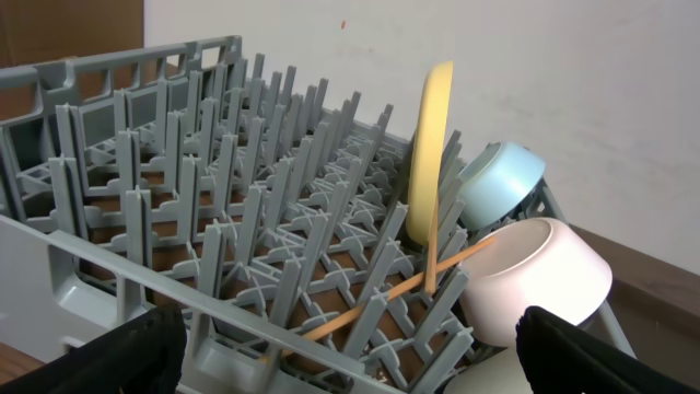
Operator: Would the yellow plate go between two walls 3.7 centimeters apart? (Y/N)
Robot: Y.
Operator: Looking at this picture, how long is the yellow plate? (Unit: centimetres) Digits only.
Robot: 15.5
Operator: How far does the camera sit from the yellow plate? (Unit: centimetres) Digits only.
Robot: 27.4
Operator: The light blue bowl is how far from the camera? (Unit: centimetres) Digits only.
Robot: 37.8
